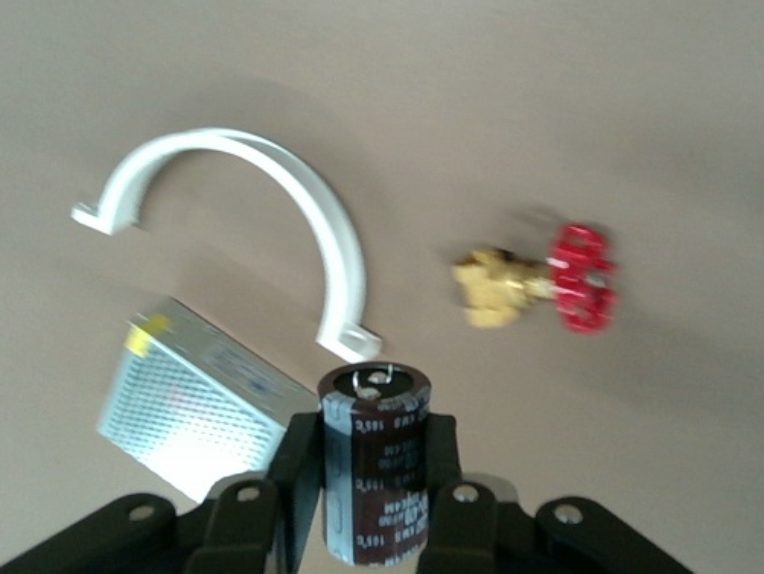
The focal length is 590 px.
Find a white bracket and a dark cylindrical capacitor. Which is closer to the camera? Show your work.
White bracket: at (340, 337), depth ≈ 32.9 cm
Dark cylindrical capacitor: at (375, 402), depth ≈ 14.2 cm
Comparison: 14.2 < 32.9
Closer to the camera: dark cylindrical capacitor
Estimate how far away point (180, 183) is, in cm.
35.3
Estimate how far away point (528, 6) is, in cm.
26.8
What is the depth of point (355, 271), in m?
0.33
